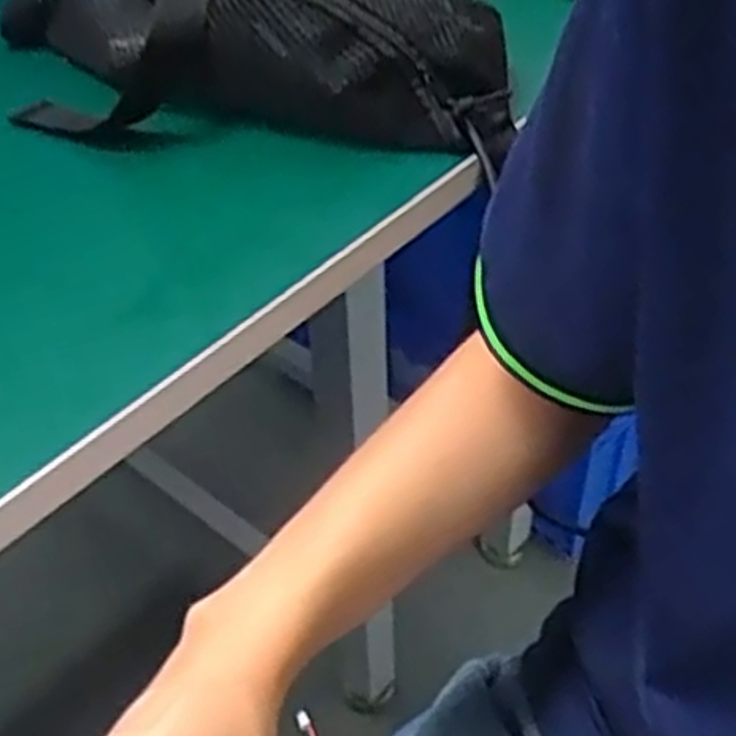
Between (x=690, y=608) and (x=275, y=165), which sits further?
(x=275, y=165)

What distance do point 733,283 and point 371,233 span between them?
194 mm

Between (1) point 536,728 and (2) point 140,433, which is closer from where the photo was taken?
(2) point 140,433

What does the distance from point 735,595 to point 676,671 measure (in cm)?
5.4

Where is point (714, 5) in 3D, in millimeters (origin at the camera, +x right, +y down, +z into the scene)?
(86, -90, 257)

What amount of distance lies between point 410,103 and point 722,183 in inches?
9.22

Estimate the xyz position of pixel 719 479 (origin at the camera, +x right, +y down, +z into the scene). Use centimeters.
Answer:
(10.6, 3.4, 31.5)

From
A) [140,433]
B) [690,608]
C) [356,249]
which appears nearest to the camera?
[690,608]

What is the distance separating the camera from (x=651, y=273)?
0.304 metres

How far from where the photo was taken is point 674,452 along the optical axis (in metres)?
0.327

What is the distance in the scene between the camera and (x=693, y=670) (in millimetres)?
354

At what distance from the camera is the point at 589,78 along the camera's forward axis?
30.6 centimetres

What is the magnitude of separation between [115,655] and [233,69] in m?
0.727

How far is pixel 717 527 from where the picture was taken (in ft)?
1.052

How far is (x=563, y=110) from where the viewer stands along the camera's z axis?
0.323 meters

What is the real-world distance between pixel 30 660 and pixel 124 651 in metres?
0.095

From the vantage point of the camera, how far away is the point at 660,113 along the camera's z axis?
10.95 inches

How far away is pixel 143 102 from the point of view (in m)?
0.497

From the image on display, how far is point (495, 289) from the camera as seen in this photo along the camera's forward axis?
380 millimetres

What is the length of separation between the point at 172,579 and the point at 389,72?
71.5 cm

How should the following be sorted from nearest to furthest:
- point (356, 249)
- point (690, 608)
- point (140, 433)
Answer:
1. point (690, 608)
2. point (140, 433)
3. point (356, 249)

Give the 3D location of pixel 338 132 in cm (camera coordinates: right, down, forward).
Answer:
(-1.4, -11.1, 48.4)
